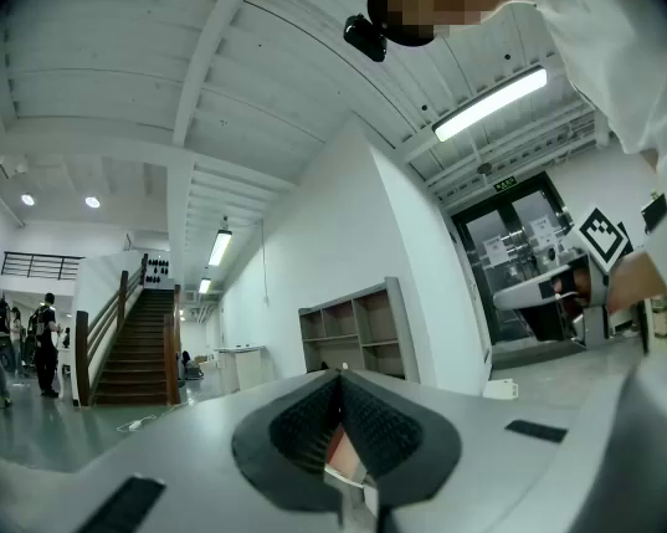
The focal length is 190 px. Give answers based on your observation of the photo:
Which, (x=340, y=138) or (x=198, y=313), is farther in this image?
(x=198, y=313)

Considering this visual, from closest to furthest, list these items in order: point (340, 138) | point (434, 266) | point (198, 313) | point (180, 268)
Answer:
point (434, 266) < point (340, 138) < point (180, 268) < point (198, 313)

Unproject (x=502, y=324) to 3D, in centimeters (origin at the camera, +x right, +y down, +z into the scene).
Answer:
(280.5, 94.3, 238.3)

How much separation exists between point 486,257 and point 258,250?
3.832 meters

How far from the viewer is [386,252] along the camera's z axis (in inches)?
43.69

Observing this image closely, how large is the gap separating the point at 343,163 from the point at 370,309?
3.973ft

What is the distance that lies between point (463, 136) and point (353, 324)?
8.191 feet

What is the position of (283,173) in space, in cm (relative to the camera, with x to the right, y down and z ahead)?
(-54.9, -103.7, 193.4)

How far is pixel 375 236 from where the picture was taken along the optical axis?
3.874 feet

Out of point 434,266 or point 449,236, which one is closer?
point 434,266

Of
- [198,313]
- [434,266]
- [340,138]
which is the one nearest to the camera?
[434,266]

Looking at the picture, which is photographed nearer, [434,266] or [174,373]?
[434,266]

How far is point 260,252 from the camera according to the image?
9.007ft

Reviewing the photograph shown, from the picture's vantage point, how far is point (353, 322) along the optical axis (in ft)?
4.082

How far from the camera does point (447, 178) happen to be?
236.1cm

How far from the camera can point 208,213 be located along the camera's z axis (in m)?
2.375

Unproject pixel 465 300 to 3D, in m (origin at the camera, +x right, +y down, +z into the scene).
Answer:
(1.345, 0.333, 1.659)

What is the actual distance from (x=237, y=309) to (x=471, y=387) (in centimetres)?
393.4

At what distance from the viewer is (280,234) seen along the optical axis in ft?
7.397

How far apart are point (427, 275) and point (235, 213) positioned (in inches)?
102.73

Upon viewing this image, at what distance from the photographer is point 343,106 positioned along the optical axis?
4.582ft

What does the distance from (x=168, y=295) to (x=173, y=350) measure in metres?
4.231

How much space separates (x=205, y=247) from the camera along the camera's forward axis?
317.3 cm
